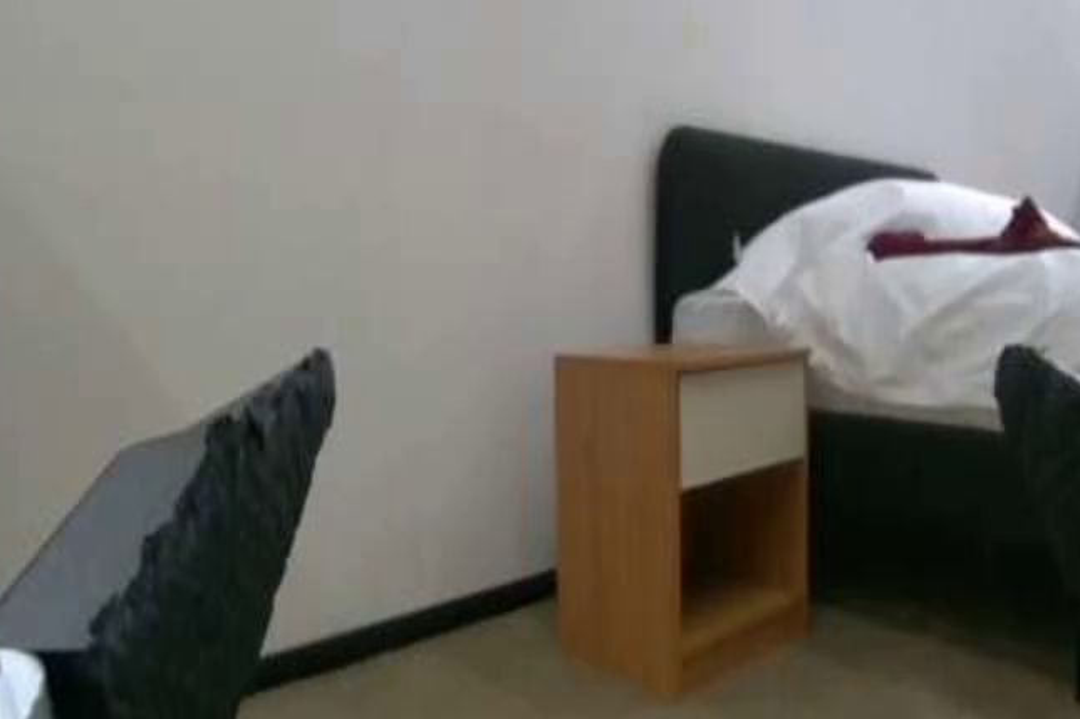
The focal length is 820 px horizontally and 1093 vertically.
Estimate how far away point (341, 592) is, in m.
1.56
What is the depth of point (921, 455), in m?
1.55
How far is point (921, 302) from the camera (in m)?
1.54
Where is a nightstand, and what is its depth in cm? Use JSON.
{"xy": [683, 439], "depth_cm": 137.6}
